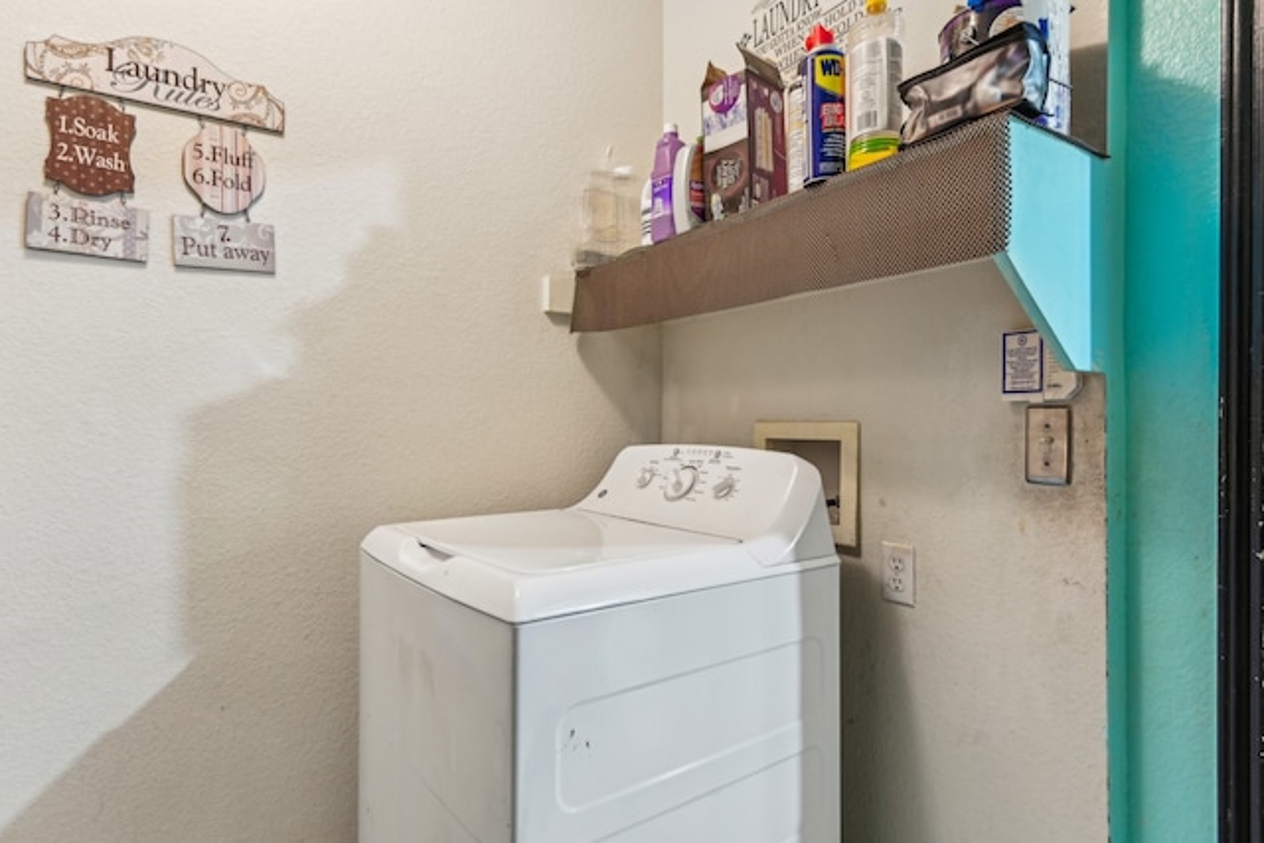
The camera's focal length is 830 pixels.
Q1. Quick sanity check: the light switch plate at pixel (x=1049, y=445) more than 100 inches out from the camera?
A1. No.

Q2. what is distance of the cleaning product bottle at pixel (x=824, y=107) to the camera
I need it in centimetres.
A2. About 128 centimetres.

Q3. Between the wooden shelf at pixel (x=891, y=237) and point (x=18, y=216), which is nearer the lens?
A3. The wooden shelf at pixel (x=891, y=237).

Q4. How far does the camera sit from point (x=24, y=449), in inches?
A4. About 52 inches.

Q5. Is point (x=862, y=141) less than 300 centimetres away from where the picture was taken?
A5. Yes.

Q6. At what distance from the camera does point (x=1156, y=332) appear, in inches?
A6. About 44 inches.

